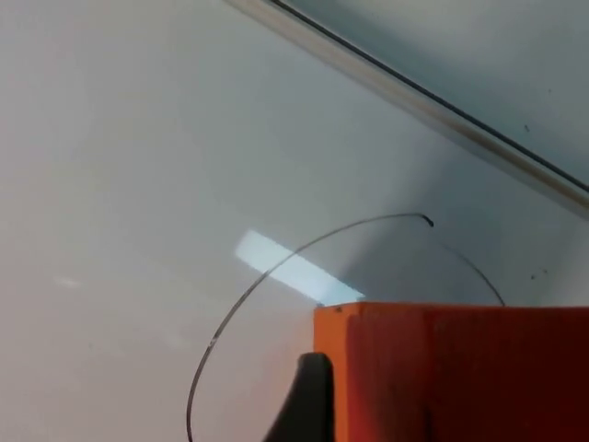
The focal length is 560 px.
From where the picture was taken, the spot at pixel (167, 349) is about 19 cm away.
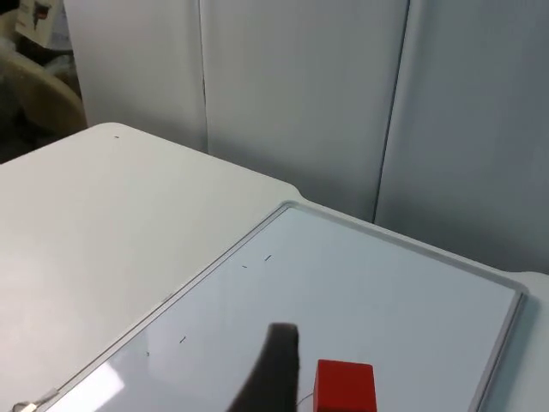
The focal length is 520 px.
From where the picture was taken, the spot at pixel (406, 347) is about 62 cm away.
